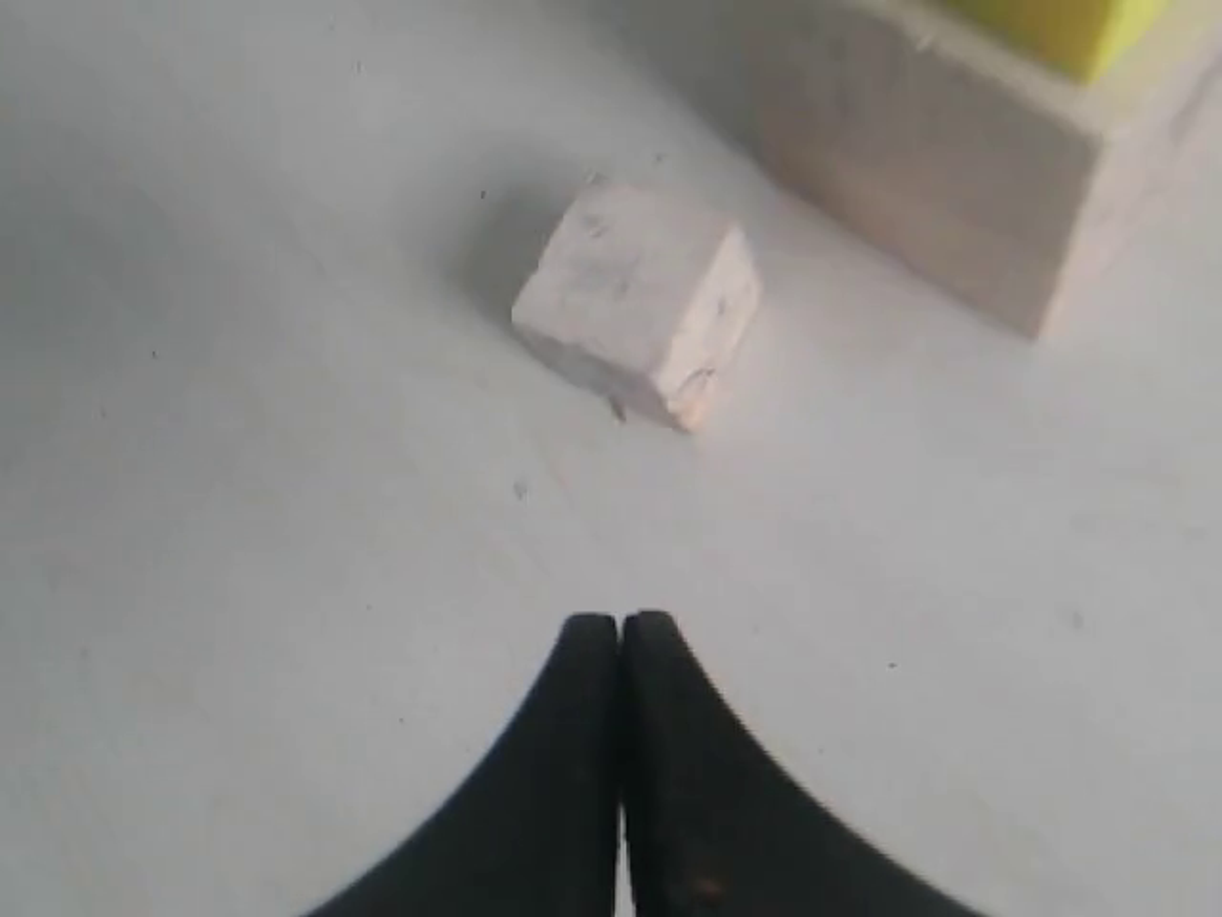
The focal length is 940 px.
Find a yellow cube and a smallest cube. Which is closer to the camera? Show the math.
Yellow cube: at (1079, 37), depth ≈ 13.3 cm
Smallest cube: at (638, 304), depth ≈ 20.5 cm
Compare the depths: 13.3 < 20.5
Closer to the camera: yellow cube
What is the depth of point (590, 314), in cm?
20.9
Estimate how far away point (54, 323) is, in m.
0.313
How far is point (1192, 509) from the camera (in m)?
0.196
